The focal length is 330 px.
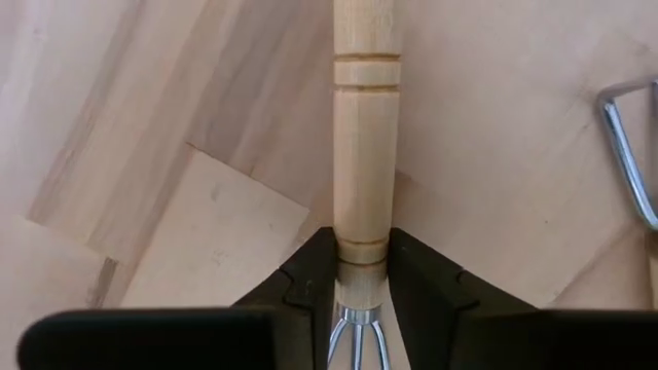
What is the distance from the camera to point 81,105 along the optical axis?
101mm

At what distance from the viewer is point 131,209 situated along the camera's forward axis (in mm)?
111

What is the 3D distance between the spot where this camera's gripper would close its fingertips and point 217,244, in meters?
0.05

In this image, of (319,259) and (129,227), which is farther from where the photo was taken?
(129,227)

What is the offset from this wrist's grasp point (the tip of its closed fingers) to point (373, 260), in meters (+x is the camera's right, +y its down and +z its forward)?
(0.002, 0.002, -0.012)

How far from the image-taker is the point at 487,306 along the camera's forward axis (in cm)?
5.8

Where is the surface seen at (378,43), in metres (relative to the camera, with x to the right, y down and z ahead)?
(0.011, -0.034, 0.078)

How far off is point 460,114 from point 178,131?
0.09 m

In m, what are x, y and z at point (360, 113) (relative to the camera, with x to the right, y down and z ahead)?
(0.007, -0.019, 0.083)

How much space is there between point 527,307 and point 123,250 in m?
0.12

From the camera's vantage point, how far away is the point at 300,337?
5.2cm

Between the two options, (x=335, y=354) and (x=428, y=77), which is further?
(x=335, y=354)

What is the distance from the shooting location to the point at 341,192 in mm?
93

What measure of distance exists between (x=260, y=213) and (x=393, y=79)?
2.36 inches

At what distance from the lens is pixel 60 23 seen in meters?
0.10

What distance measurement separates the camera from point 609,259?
0.12 metres

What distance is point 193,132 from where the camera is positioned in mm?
103

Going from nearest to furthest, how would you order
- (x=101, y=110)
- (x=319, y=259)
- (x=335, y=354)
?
(x=319, y=259) < (x=101, y=110) < (x=335, y=354)

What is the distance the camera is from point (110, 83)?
0.326 feet

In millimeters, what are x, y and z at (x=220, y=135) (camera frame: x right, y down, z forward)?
(-35, -16, 104)

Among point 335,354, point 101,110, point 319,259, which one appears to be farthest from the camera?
point 335,354

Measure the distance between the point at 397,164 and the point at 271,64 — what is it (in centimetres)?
4.9

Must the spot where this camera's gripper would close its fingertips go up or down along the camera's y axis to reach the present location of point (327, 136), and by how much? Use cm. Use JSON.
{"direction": "up", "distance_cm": 3.5}

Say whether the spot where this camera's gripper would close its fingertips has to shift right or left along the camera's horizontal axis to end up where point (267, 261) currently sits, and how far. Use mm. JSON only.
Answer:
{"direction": "left", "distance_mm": 32}

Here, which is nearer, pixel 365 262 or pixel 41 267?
pixel 365 262

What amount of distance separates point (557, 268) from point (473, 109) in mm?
66

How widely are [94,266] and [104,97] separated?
0.197ft
